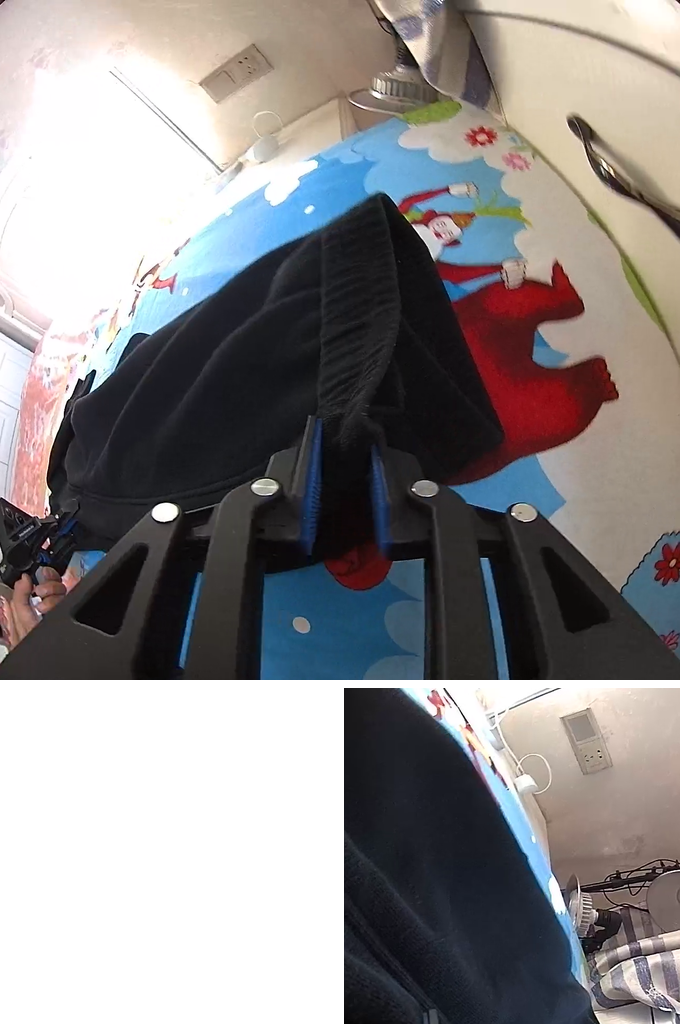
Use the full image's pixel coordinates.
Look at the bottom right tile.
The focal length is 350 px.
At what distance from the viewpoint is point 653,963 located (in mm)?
623

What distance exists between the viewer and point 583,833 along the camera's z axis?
996 millimetres

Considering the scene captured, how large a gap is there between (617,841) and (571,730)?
34.1 centimetres

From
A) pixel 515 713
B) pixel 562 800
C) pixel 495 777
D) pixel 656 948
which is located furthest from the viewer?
pixel 562 800

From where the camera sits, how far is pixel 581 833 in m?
1.00

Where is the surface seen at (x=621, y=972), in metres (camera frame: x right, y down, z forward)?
(0.219, 0.208, 0.628)

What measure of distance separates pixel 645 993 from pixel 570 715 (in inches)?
25.20

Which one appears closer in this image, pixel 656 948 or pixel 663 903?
pixel 656 948

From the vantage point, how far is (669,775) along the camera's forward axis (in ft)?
2.92

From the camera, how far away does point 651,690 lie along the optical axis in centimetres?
77.4

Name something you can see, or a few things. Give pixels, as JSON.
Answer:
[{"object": "charger", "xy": [526, 783]}]

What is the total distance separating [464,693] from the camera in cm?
69.7

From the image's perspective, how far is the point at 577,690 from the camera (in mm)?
794

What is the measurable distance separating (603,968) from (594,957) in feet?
0.17

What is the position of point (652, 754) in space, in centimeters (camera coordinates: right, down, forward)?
(38.3, -28.1, 86.3)

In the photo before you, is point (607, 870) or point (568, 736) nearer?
point (568, 736)

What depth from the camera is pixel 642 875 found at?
941 millimetres

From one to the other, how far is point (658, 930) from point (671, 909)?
9.1 cm
